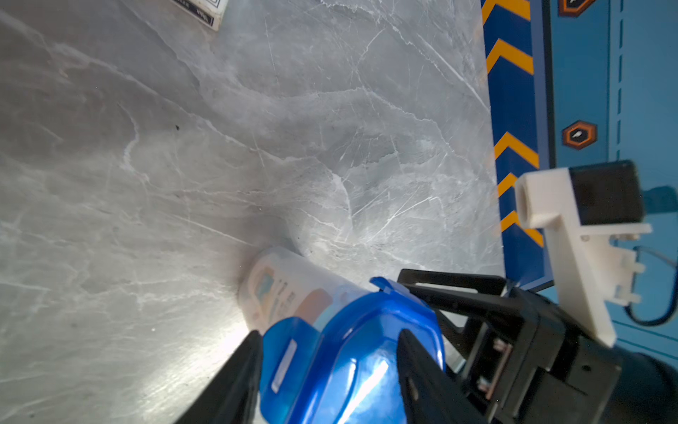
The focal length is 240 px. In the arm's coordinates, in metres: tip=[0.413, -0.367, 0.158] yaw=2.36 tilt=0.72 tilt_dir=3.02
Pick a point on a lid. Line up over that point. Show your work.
Lid: pixel (348, 359)
Going straight down, the gripper lands at: (331, 342)
Error right in the image ≈ 0.004 m
Error up in the image ≈ -0.005 m
Image right, in the arm's axes = (cos(yaw), sin(yaw)) = (cos(2.36), sin(2.36)) = (-0.710, 0.704)
Image up, in the arm's axes = (-sin(yaw), cos(yaw)) = (-0.704, -0.710)
Move = error right × image right + error up × image up = 0.004 × (-0.710, 0.704) + (-0.005) × (-0.704, -0.710) = (0.001, 0.006) m
Target = tip + move = (0.413, -0.367) + (0.001, 0.006) = (0.414, -0.361) m
Length of the move = √(0.001² + 0.006²) = 0.006 m
Lined up already (within 0.02 m)? 0.006 < 0.02, so yes
